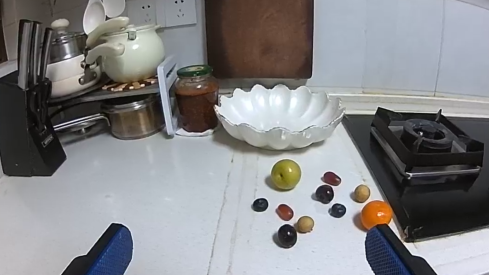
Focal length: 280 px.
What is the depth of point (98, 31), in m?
0.540
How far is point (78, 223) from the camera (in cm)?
38.4
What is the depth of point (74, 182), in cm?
48.7
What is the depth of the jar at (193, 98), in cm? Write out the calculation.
Actual size ≈ 9.5 cm
Opposite edges: (176, 98), (218, 98)
Size in the image = 218 - 176 = 42 px
Distance from the camera = focal length * actual size / size in the image = 280 * 9.5 / 42 = 63.3 cm
